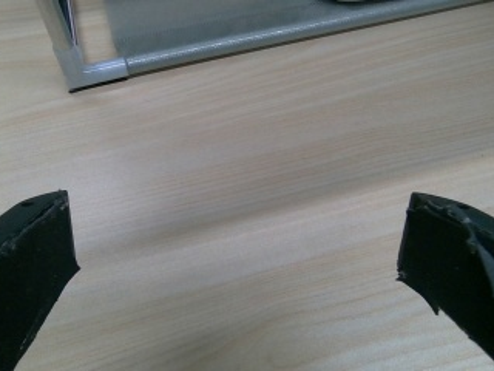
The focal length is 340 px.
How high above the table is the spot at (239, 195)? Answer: 0.000 m
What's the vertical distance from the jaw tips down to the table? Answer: 0.049 m
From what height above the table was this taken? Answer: 0.154 m
